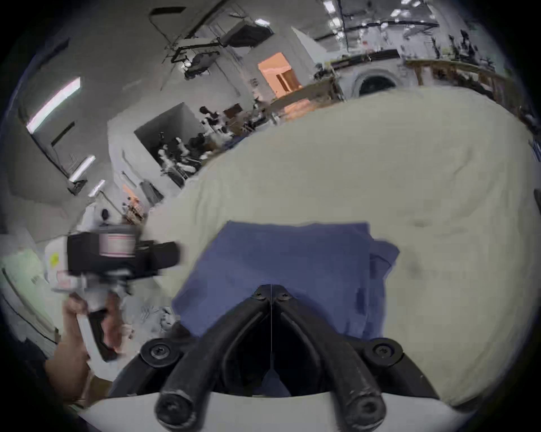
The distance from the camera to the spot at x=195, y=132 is 4.51 meters.
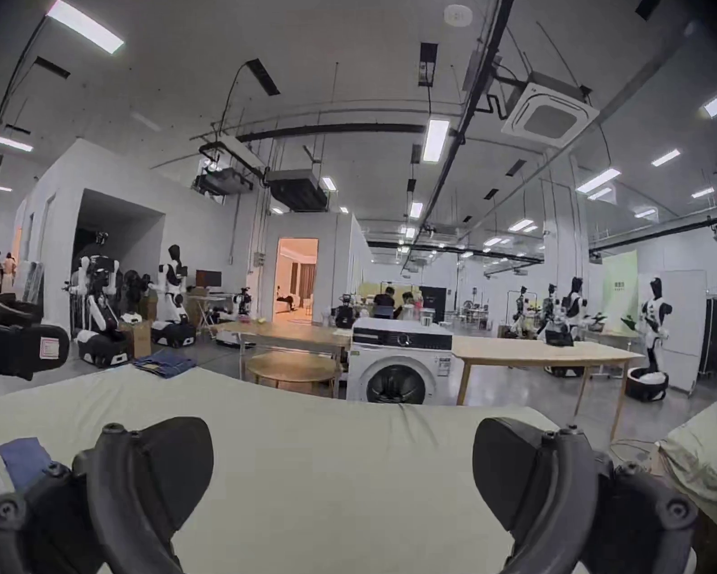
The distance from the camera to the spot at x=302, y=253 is 6.92 meters.
